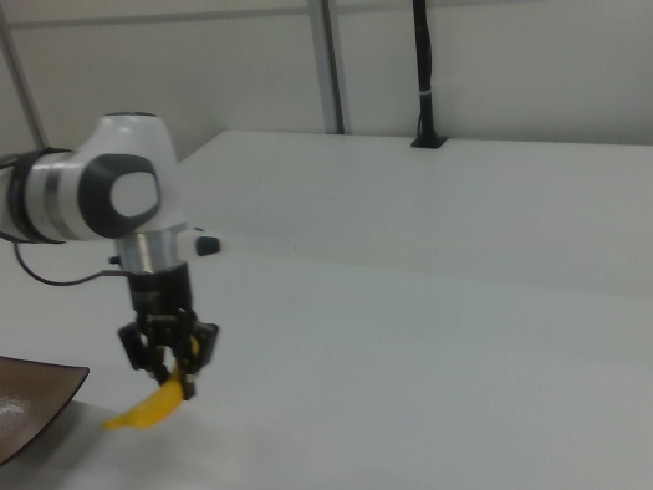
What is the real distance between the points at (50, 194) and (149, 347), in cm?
24.8
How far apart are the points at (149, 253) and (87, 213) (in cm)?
11.8
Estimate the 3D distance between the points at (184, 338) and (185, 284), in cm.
6.9
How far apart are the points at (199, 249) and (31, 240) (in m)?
0.19
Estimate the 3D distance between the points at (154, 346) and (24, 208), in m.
0.24
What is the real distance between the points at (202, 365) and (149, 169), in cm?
25.3
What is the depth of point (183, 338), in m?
0.93
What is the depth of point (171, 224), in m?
0.89
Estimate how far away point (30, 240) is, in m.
0.84
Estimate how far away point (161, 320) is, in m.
0.93
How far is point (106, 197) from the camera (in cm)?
77.0
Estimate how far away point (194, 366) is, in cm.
93.8
